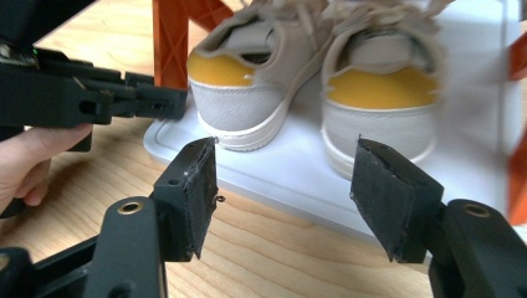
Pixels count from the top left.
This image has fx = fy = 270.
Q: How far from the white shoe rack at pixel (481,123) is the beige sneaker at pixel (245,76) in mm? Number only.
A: 150
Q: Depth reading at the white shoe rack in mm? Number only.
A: 168
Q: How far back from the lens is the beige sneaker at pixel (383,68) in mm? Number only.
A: 117
